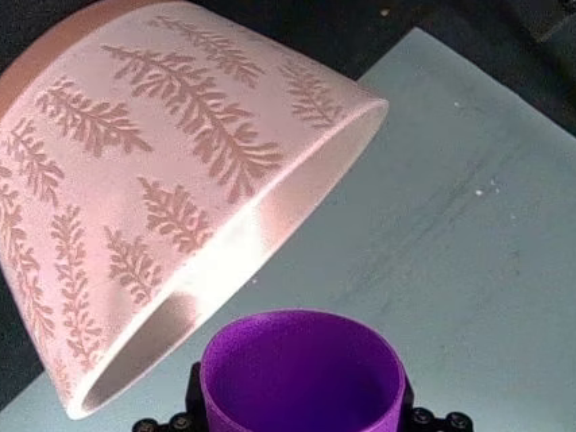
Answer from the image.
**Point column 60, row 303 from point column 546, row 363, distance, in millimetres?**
About 763 millimetres

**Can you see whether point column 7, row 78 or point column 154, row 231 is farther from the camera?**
Point column 7, row 78

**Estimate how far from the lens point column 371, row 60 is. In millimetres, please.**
About 471 millimetres

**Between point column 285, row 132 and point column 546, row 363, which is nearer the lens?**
Point column 285, row 132

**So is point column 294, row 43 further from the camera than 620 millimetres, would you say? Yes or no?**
No

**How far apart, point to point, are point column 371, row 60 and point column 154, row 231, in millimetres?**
About 397 millimetres

